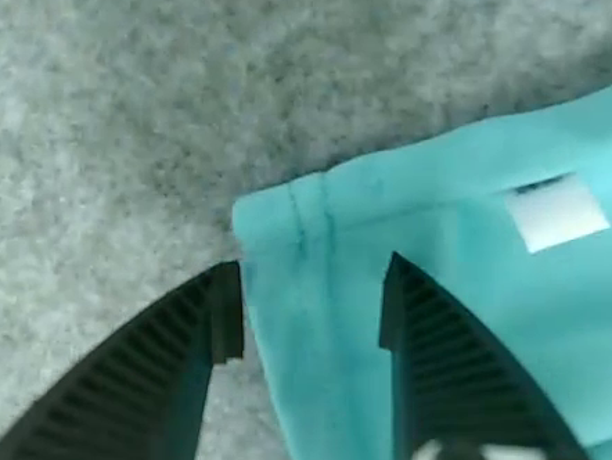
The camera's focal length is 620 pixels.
**Question:** Let's figure out how wide the white tag at (554, 211) is. I need it in cm.
**Answer:** 1.5 centimeters

